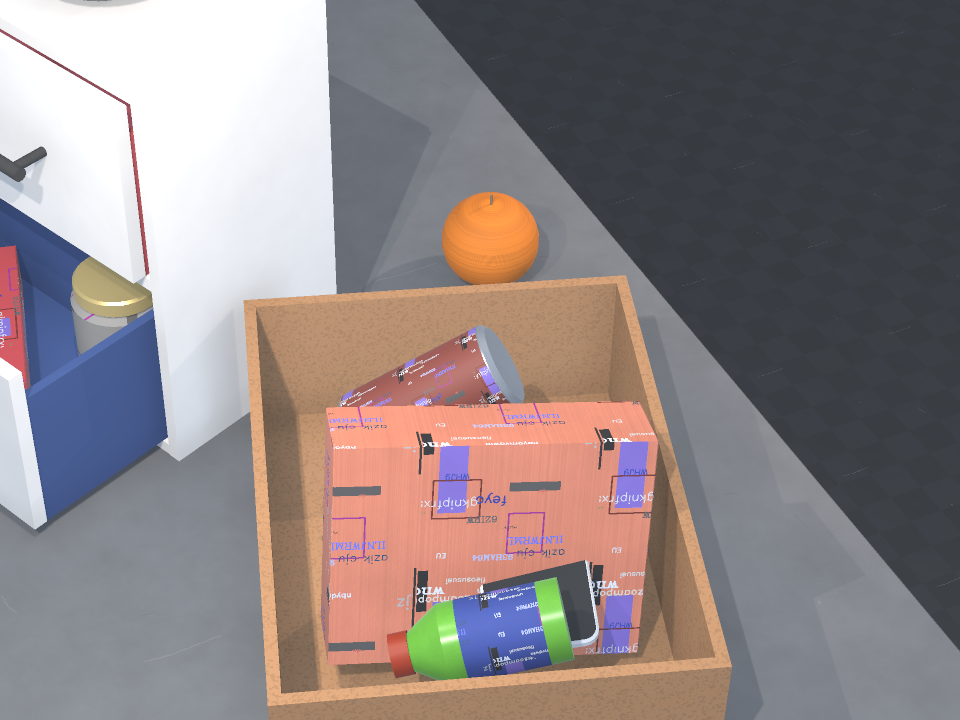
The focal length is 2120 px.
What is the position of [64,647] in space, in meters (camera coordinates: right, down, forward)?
(-0.300, 0.208, 1.531)

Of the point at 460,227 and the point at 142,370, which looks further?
the point at 460,227

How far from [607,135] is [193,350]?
1536 mm

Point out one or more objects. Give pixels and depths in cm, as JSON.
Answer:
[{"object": "bottle", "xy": [486, 635], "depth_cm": 138.6}]

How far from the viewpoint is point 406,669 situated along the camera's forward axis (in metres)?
1.404

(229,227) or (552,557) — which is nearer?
(552,557)

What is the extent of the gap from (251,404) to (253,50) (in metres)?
0.256

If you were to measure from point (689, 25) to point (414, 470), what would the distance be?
1.997m

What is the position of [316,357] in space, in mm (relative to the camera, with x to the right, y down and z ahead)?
(-129, -2, 1674)

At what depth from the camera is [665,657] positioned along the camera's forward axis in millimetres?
1529

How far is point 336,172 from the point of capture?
6.434 ft

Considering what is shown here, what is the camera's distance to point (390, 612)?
146.4cm

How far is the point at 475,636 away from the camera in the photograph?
1.386m

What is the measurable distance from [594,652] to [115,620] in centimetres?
35.2

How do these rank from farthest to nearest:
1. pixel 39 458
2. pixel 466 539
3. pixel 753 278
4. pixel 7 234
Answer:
pixel 753 278 → pixel 7 234 → pixel 39 458 → pixel 466 539

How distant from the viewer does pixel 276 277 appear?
5.452 ft

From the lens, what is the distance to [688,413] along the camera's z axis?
1726mm

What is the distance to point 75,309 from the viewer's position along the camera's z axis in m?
1.616
